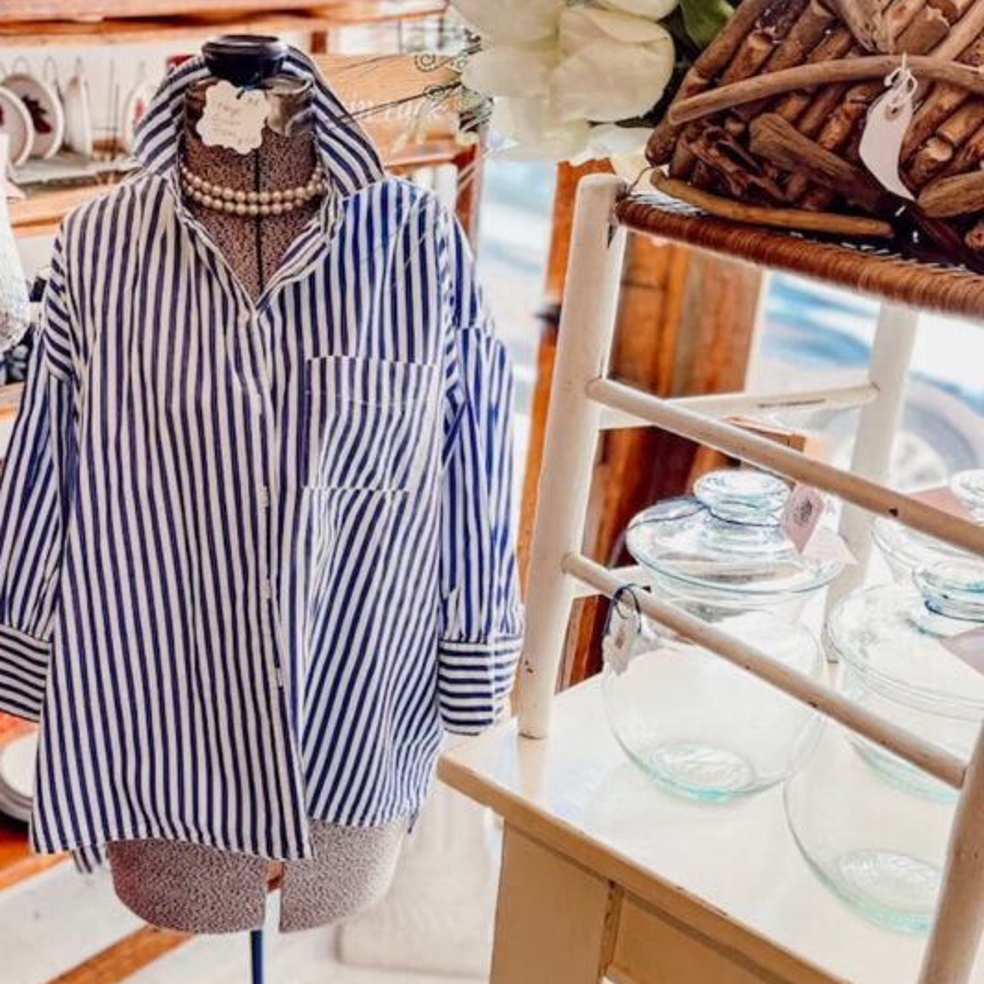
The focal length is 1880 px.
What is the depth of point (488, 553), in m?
1.764
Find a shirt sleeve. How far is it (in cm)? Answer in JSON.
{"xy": [477, 510], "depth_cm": 175.8}
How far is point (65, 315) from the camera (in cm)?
171.4
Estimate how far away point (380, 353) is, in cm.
165.7
